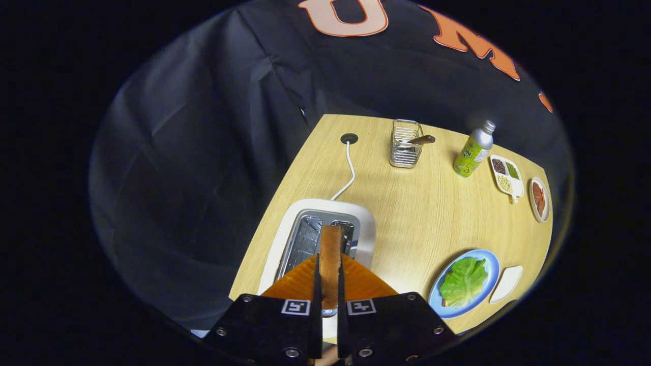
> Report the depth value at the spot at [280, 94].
Approx. 662 millimetres
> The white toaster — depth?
Approx. 212 millimetres
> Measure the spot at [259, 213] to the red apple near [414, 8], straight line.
Red apple not visible
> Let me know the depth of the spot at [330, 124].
Approx. 589 millimetres
